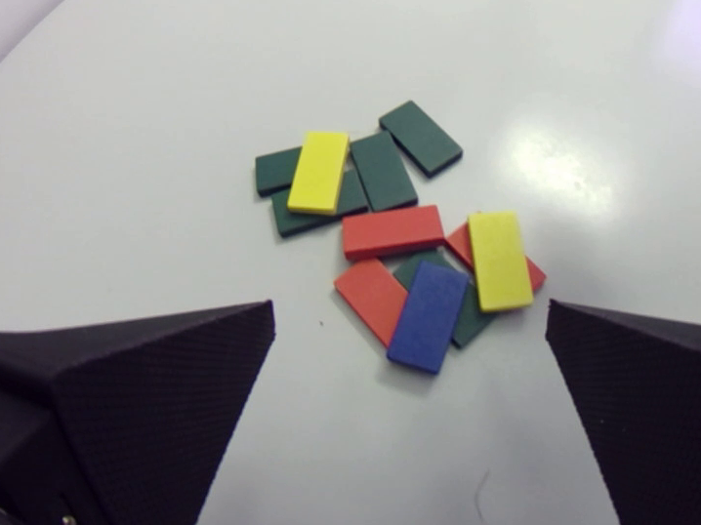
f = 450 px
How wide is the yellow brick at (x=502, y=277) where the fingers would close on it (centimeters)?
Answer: 2.1 centimeters
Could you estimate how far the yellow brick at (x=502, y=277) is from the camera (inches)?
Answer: 6.8 inches
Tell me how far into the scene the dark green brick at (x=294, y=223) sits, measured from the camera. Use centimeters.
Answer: 19.5 centimeters
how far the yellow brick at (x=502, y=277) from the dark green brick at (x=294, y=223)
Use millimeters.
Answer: 93 millimeters
